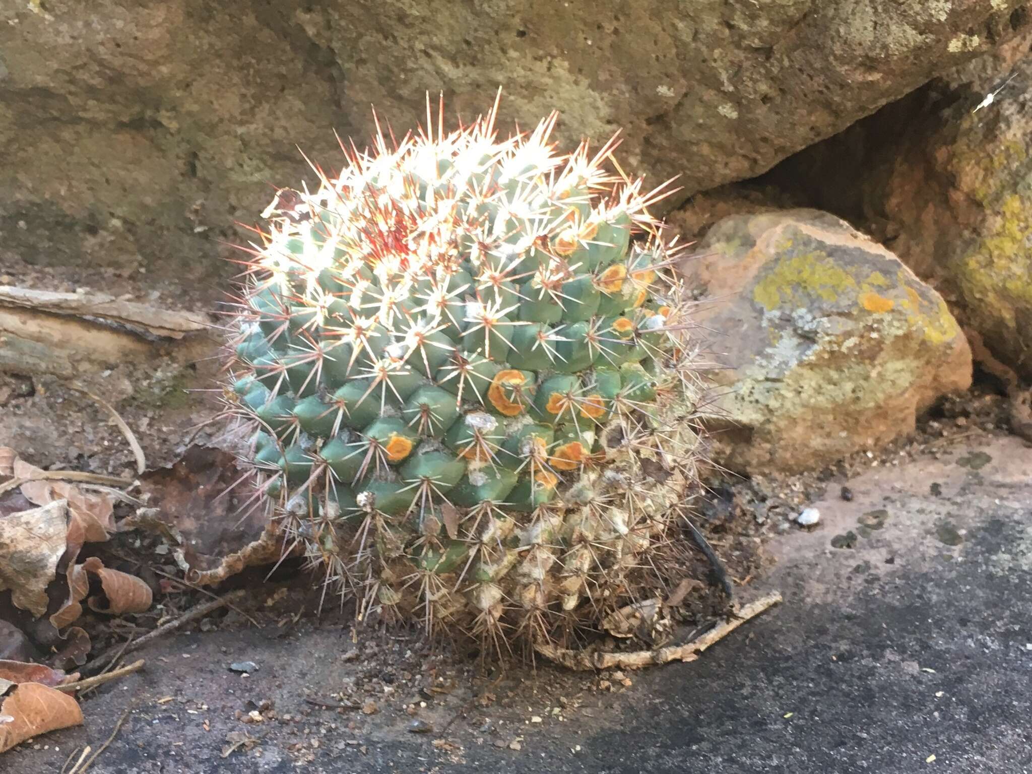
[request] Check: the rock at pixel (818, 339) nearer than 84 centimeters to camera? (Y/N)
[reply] Y
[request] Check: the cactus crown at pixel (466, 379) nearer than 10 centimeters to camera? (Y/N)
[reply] N
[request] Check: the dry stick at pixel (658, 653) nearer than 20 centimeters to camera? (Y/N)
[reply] N
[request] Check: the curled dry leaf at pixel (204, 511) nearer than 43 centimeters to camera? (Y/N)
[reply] Y
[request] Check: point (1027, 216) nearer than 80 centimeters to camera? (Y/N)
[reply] Y
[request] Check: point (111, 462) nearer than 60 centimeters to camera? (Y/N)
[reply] Y
